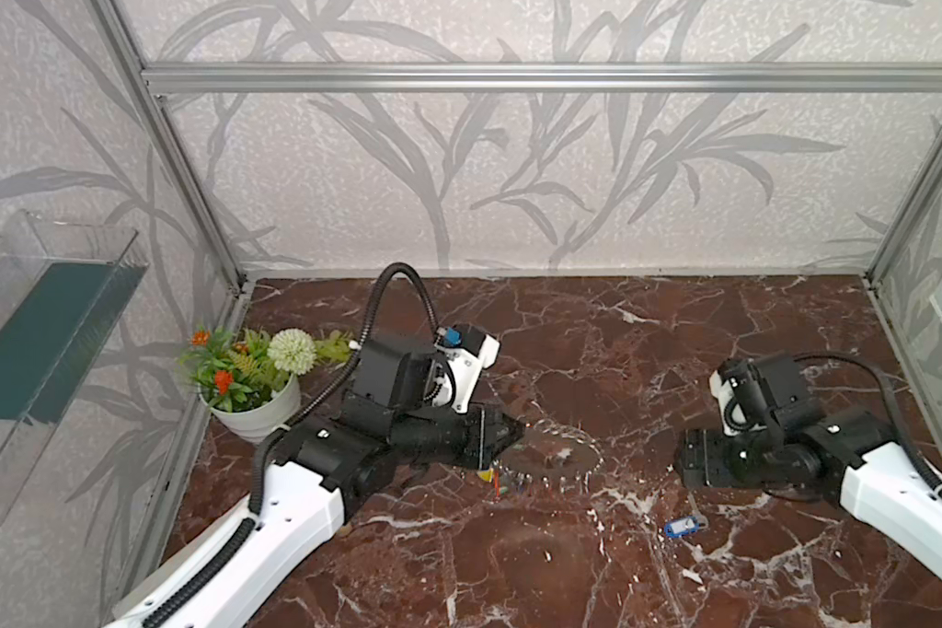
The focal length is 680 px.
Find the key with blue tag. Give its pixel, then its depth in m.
(688, 525), 0.926 m
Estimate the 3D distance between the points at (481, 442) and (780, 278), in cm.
81.2
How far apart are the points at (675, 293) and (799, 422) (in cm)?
60.1
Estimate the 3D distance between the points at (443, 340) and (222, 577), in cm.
31.0
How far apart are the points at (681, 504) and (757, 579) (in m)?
0.136
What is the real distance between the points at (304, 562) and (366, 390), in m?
0.419
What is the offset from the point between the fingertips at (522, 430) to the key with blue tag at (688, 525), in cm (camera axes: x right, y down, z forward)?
22.6, 15.2, 15.7
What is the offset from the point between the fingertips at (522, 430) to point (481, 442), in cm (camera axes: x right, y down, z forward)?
-3.9, -0.3, -10.2
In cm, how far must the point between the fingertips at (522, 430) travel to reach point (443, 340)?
14.9
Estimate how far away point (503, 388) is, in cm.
108.5
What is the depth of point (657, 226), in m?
1.217
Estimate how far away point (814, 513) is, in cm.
94.1
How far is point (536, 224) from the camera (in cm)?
120.9
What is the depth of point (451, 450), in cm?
67.5
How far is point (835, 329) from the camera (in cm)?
117.1
